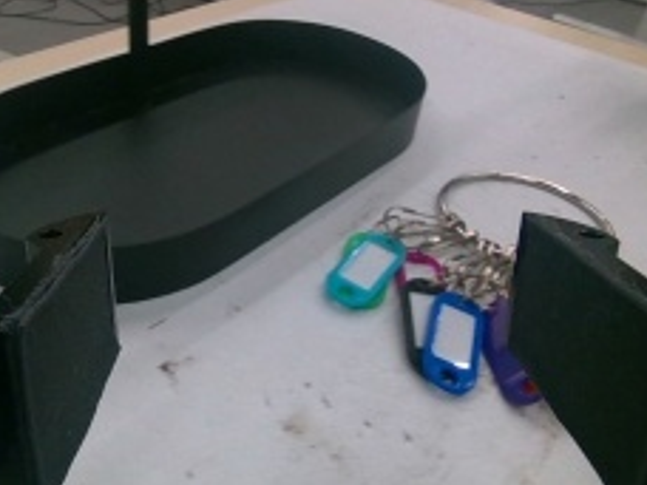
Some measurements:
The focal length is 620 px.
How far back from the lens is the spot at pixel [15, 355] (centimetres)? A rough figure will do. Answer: 7
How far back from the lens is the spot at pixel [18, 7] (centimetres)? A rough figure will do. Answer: 209
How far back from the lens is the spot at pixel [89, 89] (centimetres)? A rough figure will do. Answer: 34
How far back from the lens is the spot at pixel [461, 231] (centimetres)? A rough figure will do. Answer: 31
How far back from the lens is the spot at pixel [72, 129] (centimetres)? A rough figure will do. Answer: 34
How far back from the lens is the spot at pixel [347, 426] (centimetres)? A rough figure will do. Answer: 21
